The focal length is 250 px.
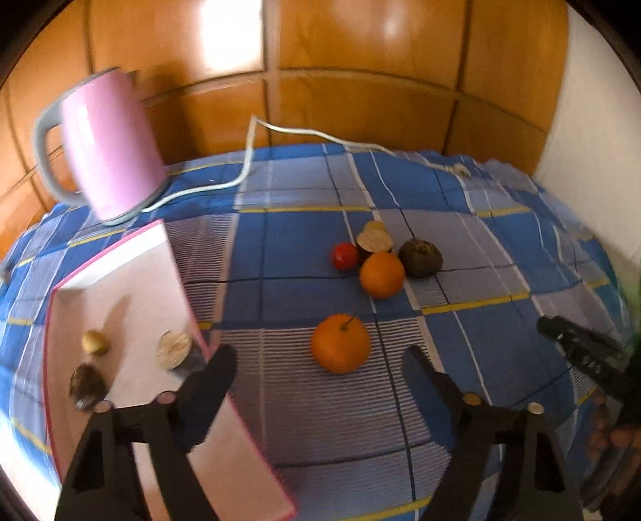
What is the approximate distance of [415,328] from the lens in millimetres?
198

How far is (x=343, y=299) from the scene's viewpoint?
8.49 inches

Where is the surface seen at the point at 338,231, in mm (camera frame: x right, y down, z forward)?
(23, -54, 276)

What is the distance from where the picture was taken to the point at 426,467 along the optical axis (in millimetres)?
120

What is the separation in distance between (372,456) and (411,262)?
0.569ft

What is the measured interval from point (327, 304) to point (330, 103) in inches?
15.69

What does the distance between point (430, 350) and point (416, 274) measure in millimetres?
78

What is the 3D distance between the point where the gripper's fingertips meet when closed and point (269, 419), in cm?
7.0

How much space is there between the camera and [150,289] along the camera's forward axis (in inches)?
8.20

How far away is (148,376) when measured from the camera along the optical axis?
0.15 m

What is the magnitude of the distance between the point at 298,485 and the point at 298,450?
0.083ft

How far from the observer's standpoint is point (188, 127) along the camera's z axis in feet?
1.22

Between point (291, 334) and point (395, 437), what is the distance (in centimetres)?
11.1

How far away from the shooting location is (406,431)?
13.9 centimetres

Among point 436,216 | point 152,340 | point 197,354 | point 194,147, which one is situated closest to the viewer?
point 197,354

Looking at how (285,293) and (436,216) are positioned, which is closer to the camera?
(285,293)

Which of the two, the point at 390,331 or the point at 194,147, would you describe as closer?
the point at 390,331

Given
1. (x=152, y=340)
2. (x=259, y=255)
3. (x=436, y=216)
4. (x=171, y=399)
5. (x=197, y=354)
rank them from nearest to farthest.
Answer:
(x=171, y=399)
(x=197, y=354)
(x=152, y=340)
(x=259, y=255)
(x=436, y=216)

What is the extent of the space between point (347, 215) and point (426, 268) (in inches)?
4.75

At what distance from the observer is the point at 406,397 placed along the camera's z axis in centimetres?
15.7

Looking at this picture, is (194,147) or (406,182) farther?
(194,147)

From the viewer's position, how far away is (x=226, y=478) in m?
0.11

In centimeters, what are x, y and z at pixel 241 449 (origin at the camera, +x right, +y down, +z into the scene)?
(-5.0, 11.2, 12.8)

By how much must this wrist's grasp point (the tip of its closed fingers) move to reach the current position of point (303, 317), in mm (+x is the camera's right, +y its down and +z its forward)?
(-12, -3, 72)

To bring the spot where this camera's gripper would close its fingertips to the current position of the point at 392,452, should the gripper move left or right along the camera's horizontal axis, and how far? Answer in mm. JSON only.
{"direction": "right", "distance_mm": 49}

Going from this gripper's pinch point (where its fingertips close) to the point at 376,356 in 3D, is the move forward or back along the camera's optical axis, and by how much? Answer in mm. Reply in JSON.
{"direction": "forward", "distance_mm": 50}

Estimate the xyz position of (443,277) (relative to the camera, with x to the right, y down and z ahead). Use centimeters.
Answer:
(13.3, -0.2, 23.8)
